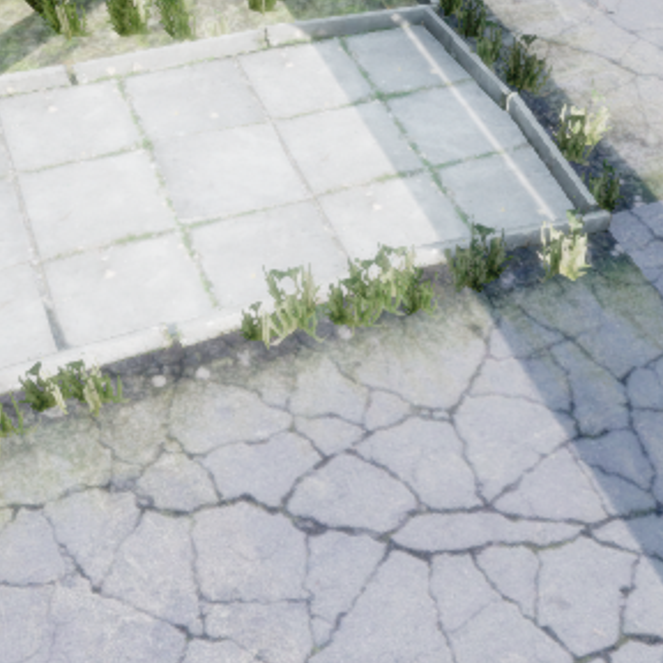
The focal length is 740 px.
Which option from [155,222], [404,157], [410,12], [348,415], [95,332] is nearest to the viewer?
[348,415]

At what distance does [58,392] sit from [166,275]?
1.28 metres

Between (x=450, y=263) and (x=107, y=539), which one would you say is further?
(x=450, y=263)

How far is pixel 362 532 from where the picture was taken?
13.5 ft

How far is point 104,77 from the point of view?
7.15m

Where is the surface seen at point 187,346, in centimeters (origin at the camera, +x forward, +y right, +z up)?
(513, -91, -15)

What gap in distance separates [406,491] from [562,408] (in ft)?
3.95

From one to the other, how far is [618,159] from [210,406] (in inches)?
157

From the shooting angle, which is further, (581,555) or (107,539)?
(107,539)

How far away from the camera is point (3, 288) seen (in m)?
5.50

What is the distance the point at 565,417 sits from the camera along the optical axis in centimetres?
457

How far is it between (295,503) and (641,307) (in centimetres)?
286

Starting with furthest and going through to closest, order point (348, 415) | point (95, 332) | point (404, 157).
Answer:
point (404, 157) → point (95, 332) → point (348, 415)

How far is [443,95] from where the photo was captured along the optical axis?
6.96m

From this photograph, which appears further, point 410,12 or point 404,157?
point 410,12

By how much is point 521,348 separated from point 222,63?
13.1 feet

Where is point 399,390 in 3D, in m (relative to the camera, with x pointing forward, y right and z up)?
(4.79, 0.46, -0.40)

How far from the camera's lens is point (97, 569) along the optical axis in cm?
407

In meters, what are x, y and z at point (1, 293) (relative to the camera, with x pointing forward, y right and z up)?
(5.46, -2.14, 0.17)

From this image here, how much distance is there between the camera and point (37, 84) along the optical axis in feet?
23.1

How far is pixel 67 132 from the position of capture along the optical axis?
264 inches

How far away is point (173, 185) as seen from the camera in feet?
20.2

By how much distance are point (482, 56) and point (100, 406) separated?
470 cm
